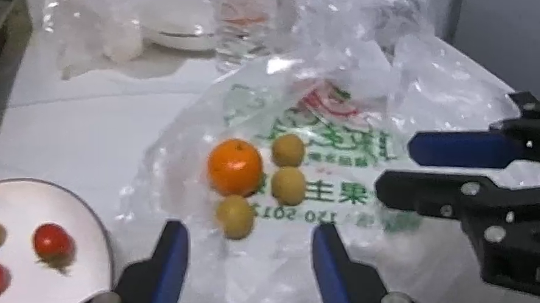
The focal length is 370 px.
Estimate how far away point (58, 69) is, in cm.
41.1
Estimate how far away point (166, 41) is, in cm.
43.2
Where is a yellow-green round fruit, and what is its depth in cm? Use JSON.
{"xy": [288, 184], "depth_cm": 25.6}
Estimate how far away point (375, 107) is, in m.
0.316
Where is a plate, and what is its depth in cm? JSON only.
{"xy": [38, 294], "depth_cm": 19.2}
